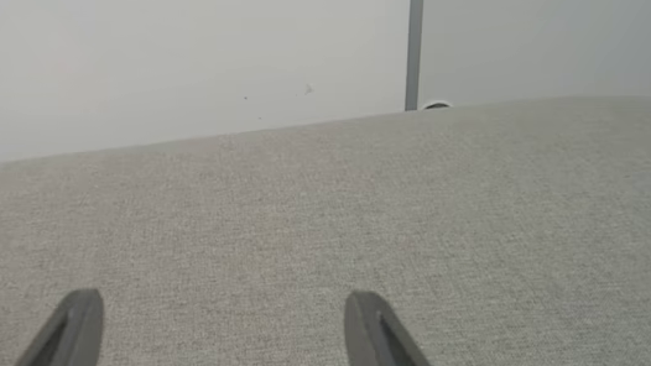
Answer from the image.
Of the surface at (378,146) and the surface at (494,221), the more remote from the camera is the surface at (378,146).
From the camera's viewpoint, the farther of the surface at (206,114) and the surface at (142,178) is the surface at (206,114).
Between the surface at (371,97) and the surface at (6,11), the more distant from the lens is the surface at (371,97).
The depth at the surface at (574,57) is 717 millimetres.
Measured point to point, the surface at (206,114) and the surface at (574,57) are 404 millimetres apart.
